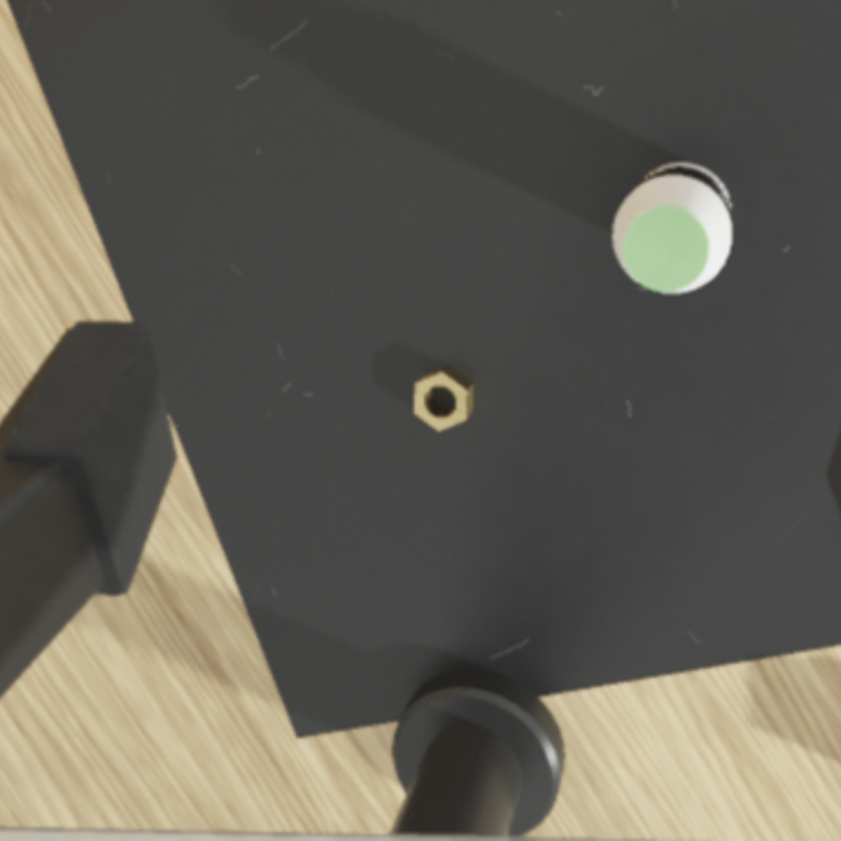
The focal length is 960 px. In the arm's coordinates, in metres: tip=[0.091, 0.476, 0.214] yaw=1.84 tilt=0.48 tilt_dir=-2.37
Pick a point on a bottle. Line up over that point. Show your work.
Bottle: at (674, 229)
Going straight down, the gripper lands at: (654, 190)
Gap right in the image ~ 0.010 m
Gap up in the image ~ -0.010 m
Image right, in the arm's axes = (cos(yaw), sin(yaw)) = (cos(1.84), sin(1.84)) = (-0.266, 0.964)
Image up, in the arm's axes = (-sin(yaw), cos(yaw)) = (-0.964, -0.266)
Move = gap right * image right + gap up * image up = 0.010 * (-0.266, 0.964) + (-0.010) * (-0.964, -0.266) = (0.007, 0.012) m
Goal = tip + move = (0.091, 0.476) + (0.007, 0.012) = (0.098, 0.488) m
Length of the move = sqrt(0.007**2 + 0.012**2) = 0.014 m
Lined up already (within 0.02 m)? 0.014 < 0.02, so yes
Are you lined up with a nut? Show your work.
Nut: at (432, 408)
Going straight down, the gripper lands at: (654, 190)
Gap right in the image ~ -0.105 m
Gap up in the image ~ -0.121 m
Image right, in the arm's axes = (cos(yaw), sin(yaw)) = (cos(1.84), sin(1.84)) = (-0.266, 0.964)
Image up, in the arm's axes = (-sin(yaw), cos(yaw)) = (-0.964, -0.266)
Move = gap right * image right + gap up * image up = -0.105 * (-0.266, 0.964) + (-0.121) * (-0.964, -0.266) = (0.145, -0.069) m
Goal = tip + move = (0.091, 0.476) + (0.145, -0.069) = (0.236, 0.407) m
Length of the move = sqrt(0.145**2 + (-0.069)**2) = 0.161 m
Lined up (within 0.02 m)? 0.161 >= 0.02, so no
